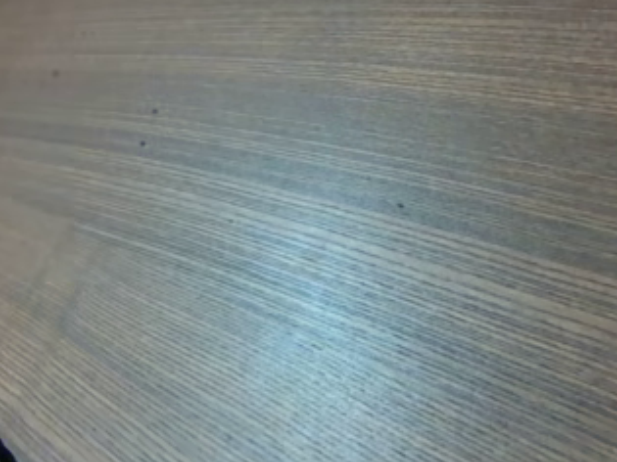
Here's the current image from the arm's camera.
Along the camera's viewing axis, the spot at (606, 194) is 19.9 centimetres out.
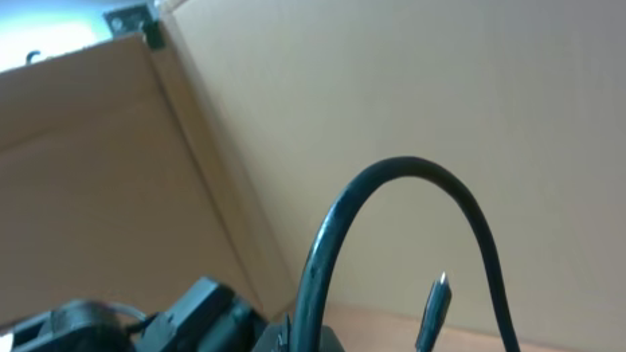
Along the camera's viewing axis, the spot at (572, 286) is 62.7 centimetres out.
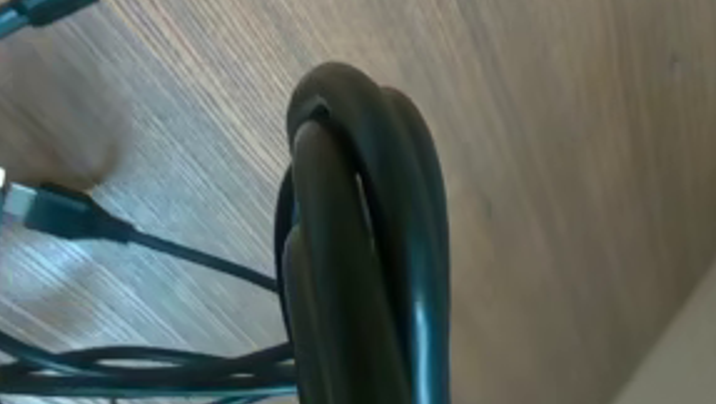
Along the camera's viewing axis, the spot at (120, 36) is 34.2 centimetres out.
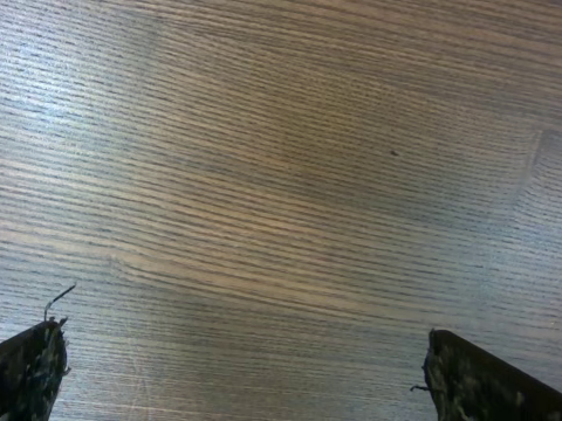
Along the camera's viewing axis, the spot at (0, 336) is 14.6 centimetres out.
